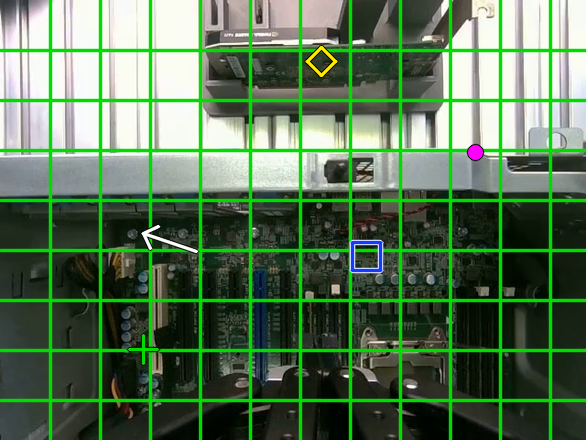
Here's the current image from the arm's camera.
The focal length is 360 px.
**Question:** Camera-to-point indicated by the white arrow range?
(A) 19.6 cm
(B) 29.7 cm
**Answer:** B

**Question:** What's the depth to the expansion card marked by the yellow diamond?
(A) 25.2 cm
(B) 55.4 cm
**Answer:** A

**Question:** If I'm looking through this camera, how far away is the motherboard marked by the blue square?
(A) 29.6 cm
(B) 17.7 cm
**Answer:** A

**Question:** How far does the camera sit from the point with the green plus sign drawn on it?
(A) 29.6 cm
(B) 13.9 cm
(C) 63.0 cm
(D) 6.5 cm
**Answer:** A

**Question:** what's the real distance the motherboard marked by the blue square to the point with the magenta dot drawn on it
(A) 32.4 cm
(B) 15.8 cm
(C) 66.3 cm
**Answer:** B

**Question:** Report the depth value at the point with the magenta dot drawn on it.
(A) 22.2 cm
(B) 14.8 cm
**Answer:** B

